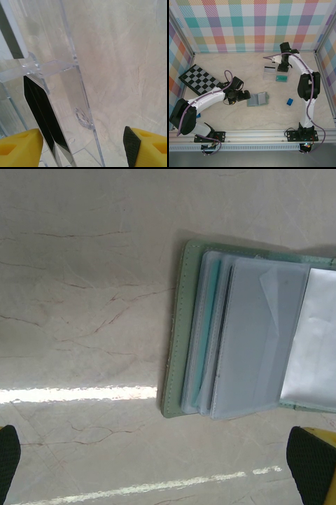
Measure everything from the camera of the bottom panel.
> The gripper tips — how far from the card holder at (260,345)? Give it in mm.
about 100mm
